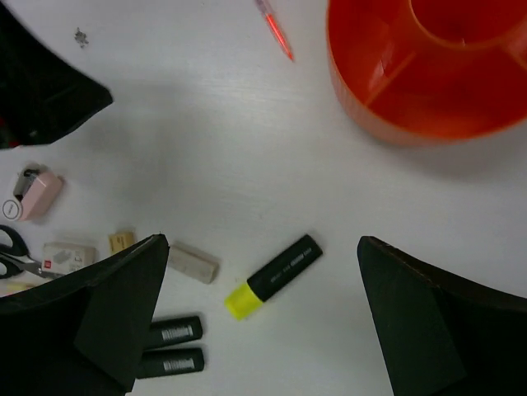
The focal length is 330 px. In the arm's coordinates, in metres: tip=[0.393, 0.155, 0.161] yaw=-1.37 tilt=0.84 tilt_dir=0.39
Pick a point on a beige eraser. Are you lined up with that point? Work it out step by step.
Beige eraser: pixel (200, 266)
Where the gripper would land if lowered straight down: (297, 213)
Gap right in the image: about -0.093 m
Gap up in the image: about -0.052 m
Image right, in the arm's axes = (cos(yaw), sin(yaw)) = (cos(-1.37), sin(-1.37)) = (0.199, -0.980)
Image up, in the arm's axes = (-sin(yaw), cos(yaw)) = (0.980, 0.199)
Move = gap right * image right + gap up * image up = -0.093 * (0.199, -0.980) + (-0.052) * (0.980, 0.199) = (-0.069, 0.081) m
Target = tip + move = (0.393, 0.155) + (-0.069, 0.081) = (0.324, 0.236) m
Distance to move = sqrt((-0.069)^2 + 0.081^2) = 0.106 m
Lined up (within 0.02 m)? 0.106 >= 0.02, so no
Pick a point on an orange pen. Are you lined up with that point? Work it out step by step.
Orange pen: pixel (281, 40)
Where the gripper would land if lowered straight down: (297, 213)
Gap right in the image: about -0.015 m
Gap up in the image: about 0.159 m
Image right, in the arm's axes = (cos(yaw), sin(yaw)) = (cos(-1.37), sin(-1.37)) = (0.199, -0.980)
Image up, in the arm's axes = (-sin(yaw), cos(yaw)) = (0.980, 0.199)
Move = gap right * image right + gap up * image up = -0.015 * (0.199, -0.980) + 0.159 * (0.980, 0.199) = (0.153, 0.046) m
Target = tip + move = (0.393, 0.155) + (0.153, 0.046) = (0.546, 0.201) m
Distance to move = sqrt(0.153^2 + 0.046^2) = 0.160 m
Lined up (within 0.02 m)? 0.160 >= 0.02, so no
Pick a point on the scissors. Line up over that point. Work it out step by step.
Scissors: pixel (15, 259)
Where the gripper would land if lowered straight down: (297, 213)
Gap right in the image: about -0.327 m
Gap up in the image: about -0.059 m
Image right, in the arm's axes = (cos(yaw), sin(yaw)) = (cos(-1.37), sin(-1.37)) = (0.199, -0.980)
Image up, in the arm's axes = (-sin(yaw), cos(yaw)) = (0.980, 0.199)
Move = gap right * image right + gap up * image up = -0.327 * (0.199, -0.980) + (-0.059) * (0.980, 0.199) = (-0.123, 0.309) m
Target = tip + move = (0.393, 0.155) + (-0.123, 0.309) = (0.270, 0.464) m
Distance to move = sqrt((-0.123)^2 + 0.309^2) = 0.333 m
Lined up already (within 0.02 m)? 0.333 >= 0.02, so no
